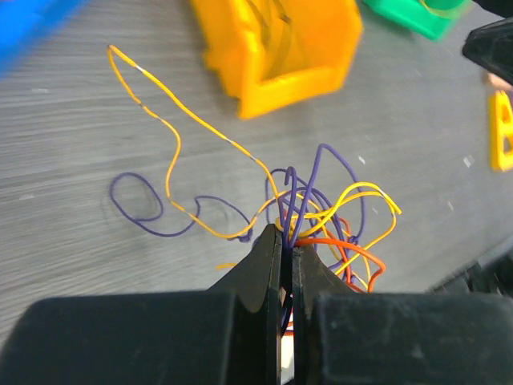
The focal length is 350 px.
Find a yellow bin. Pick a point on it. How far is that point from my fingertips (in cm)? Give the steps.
Where the fingertips would meet: at (287, 236), depth: about 14.9 cm
Yellow bin: at (281, 42), depth: about 34.9 cm
Forward = object depth - fingertip depth = 34.9 - 14.9 = 20.0 cm
Right of the fingertips: about -1.0 cm
Down from the fingertips: about -17.1 cm
Straight-line distance = sqrt(forward^2 + right^2 + down^2) = sqrt(20.0^2 + (-1.0)^2 + (-17.1)^2) = 26.3 cm
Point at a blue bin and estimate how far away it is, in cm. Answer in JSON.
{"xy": [1, 26], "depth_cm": 18.1}
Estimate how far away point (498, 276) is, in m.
0.55
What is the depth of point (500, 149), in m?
0.57
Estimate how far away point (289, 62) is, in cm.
35.3
